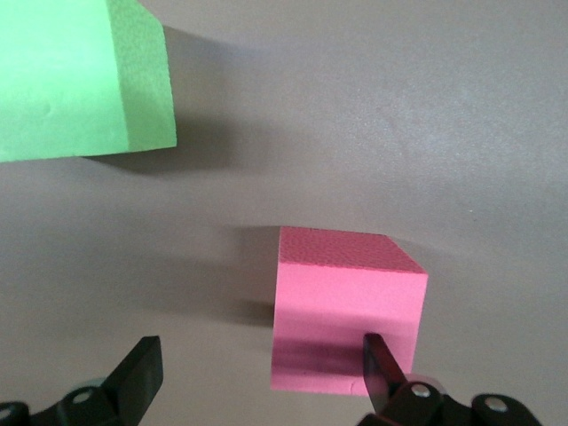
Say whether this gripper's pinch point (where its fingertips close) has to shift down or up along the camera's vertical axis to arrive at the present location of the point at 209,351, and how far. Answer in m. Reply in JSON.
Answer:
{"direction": "down", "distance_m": 0.025}

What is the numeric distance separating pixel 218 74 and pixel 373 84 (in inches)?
3.11

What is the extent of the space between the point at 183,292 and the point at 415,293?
0.428ft

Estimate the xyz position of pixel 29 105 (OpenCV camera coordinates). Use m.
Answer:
(-0.088, -0.037, 0.116)

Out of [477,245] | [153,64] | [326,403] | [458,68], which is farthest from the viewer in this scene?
[326,403]

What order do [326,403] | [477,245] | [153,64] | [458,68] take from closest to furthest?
[153,64]
[458,68]
[477,245]
[326,403]

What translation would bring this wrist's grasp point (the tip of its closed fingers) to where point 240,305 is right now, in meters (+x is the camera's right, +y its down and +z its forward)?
(-0.016, -0.006, 0.040)

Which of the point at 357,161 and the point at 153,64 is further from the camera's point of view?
the point at 357,161

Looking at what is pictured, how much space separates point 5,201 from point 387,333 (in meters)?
0.213

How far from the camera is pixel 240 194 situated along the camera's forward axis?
0.189 meters

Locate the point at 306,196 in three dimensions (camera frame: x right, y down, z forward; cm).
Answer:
(1.1, -1.0, 18.8)

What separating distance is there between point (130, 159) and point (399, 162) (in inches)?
5.72

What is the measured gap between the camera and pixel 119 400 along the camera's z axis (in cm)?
11.2

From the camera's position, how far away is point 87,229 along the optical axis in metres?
0.194

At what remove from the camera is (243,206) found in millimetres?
190

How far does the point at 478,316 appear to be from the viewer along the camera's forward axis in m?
0.203

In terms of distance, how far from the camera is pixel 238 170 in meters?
0.186

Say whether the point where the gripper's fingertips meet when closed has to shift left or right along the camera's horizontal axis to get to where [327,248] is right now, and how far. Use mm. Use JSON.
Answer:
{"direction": "right", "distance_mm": 30}

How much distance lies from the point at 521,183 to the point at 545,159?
0.017 m

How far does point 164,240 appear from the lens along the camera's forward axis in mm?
195

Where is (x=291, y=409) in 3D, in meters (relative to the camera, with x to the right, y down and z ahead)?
(0.003, 0.126, 0.220)

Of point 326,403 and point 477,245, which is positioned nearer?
point 477,245

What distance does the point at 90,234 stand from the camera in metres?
0.195

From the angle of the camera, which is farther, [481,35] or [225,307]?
[225,307]

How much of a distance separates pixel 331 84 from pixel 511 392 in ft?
0.716

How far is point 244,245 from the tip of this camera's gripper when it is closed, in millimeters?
54

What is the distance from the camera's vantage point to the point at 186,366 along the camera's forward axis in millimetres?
213
